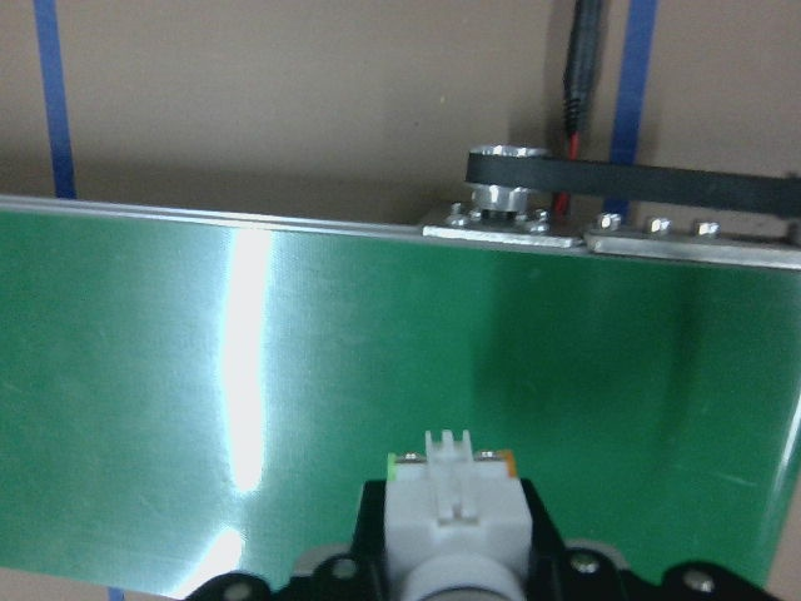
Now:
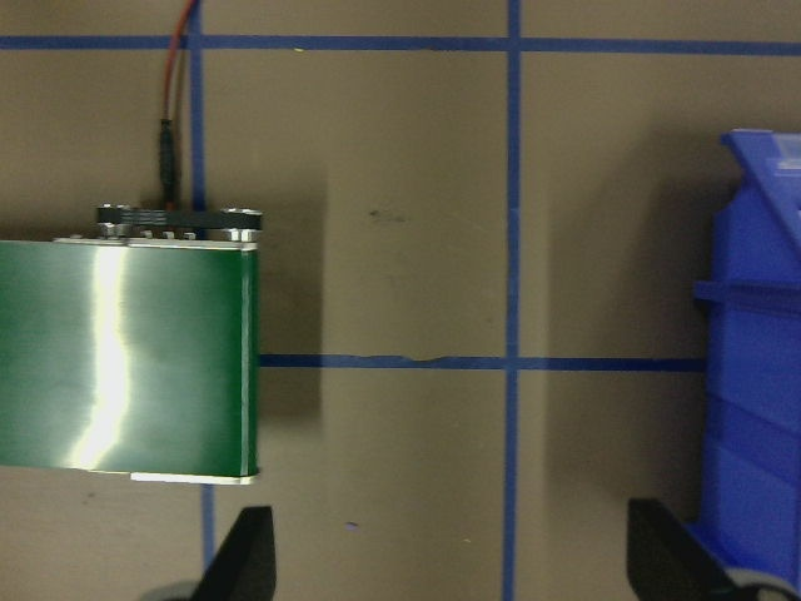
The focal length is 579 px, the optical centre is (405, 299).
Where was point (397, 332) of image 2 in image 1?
out of view
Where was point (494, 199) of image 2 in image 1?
out of view
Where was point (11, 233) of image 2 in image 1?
[160, 193]
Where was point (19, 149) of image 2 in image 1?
[166, 44]
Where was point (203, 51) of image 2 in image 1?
out of view
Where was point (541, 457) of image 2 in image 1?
out of view
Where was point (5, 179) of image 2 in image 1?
[145, 99]
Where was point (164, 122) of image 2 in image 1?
out of view
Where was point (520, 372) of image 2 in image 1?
out of view
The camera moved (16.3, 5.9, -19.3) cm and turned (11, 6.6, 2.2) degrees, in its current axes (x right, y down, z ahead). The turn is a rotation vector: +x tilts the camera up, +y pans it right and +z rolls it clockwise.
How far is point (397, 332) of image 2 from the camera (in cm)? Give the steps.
Match in image 1: out of view, so can't triangulate
Estimated depth ≈ 45.7 cm
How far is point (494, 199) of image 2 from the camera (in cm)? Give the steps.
Match in image 1: out of view, so can't triangulate
Estimated depth ≈ 44.8 cm
